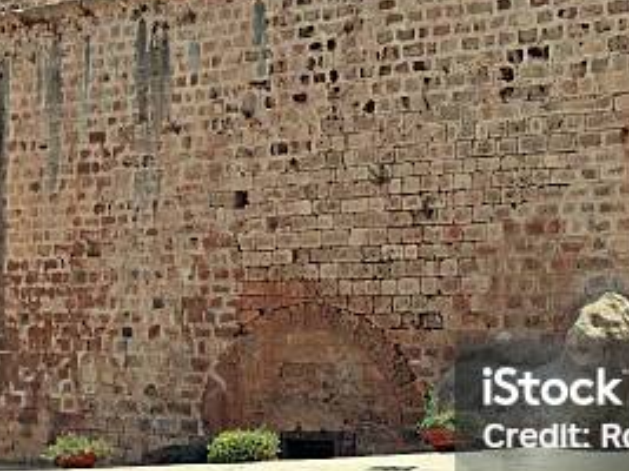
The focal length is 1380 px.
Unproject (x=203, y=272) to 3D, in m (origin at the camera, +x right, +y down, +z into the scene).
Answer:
(-1.07, 0.35, 13.37)

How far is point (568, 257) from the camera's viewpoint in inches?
436

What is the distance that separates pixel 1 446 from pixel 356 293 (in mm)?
4937

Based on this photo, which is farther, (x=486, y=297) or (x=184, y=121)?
(x=184, y=121)

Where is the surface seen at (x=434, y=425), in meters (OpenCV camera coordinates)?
(0.94, 1.48, 10.74)

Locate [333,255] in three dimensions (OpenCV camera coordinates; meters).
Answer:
(0.17, 0.18, 12.40)

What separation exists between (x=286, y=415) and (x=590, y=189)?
3.60 meters

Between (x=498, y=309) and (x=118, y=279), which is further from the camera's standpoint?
(x=118, y=279)

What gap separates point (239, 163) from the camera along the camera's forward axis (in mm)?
13165

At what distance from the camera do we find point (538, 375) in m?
10.2

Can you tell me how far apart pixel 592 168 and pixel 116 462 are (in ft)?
18.9

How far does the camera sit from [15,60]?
1498cm

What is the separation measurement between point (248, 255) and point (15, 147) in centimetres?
343

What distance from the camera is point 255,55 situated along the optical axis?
13.1 meters

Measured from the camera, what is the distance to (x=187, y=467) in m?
10.8

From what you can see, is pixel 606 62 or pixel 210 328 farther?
pixel 210 328

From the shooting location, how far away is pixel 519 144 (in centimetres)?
1143

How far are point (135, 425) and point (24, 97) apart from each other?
3.80m

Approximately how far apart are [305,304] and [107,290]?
8.35 feet

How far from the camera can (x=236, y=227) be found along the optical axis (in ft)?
43.1

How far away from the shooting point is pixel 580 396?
9.98m
